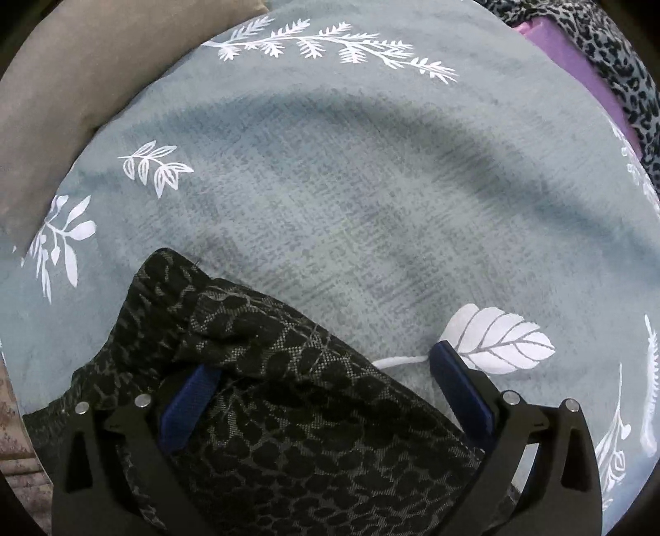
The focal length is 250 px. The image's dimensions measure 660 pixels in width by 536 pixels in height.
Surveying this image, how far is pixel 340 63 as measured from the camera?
4.92 inches

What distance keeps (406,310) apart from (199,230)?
0.105 m

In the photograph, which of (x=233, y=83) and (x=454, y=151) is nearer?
(x=454, y=151)

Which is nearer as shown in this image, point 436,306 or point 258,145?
point 436,306

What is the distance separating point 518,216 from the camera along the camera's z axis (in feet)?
0.339

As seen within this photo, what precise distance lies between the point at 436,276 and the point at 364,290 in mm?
33

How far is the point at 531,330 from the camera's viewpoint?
9.5 cm

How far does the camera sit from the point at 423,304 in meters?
0.102

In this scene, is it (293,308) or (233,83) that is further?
(233,83)

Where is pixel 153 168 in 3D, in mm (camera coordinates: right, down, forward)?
(-112, -68, 126)

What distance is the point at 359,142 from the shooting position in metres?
0.116

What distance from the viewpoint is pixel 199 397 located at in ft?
0.251

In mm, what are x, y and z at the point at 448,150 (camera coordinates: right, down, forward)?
(64, -64, 111)

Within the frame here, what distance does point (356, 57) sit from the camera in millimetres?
125

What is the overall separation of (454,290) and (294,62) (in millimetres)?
177

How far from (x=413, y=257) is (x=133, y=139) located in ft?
0.711

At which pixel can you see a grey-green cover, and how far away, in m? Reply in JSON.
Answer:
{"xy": [371, 186], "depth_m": 0.112}

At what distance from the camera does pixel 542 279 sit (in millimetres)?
98
